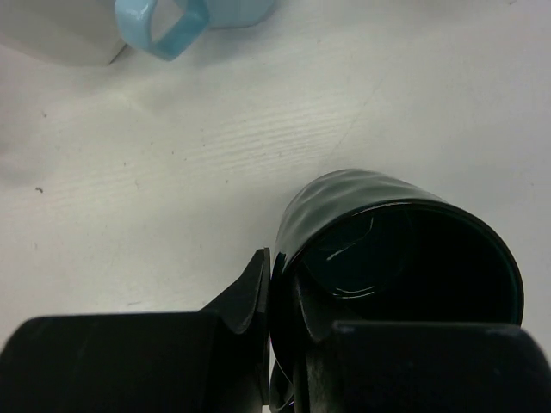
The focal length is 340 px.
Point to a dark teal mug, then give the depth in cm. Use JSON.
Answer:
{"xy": [379, 224], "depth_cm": 19.7}

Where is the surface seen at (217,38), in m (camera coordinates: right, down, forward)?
(-0.044, -0.117, 0.226)

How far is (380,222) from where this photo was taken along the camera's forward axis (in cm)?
19.7

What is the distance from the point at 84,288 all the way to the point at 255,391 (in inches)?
8.98

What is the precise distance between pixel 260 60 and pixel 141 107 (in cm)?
8.7

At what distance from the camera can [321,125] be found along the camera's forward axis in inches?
9.21

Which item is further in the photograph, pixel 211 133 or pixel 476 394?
pixel 211 133

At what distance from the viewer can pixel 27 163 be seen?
9.14 inches

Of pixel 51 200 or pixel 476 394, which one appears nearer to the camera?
pixel 476 394

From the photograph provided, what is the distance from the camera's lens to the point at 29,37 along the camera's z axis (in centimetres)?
16.9

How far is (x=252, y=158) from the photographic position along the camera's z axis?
0.235m

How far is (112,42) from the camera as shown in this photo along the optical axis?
0.680 ft

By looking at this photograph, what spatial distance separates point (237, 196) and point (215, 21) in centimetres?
11.3

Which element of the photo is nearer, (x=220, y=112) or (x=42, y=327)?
(x=42, y=327)

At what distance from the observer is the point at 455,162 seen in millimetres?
239

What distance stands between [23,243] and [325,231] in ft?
0.773

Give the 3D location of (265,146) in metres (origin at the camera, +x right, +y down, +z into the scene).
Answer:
(-0.012, -0.045, 0.235)

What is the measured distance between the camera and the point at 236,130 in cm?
23.3
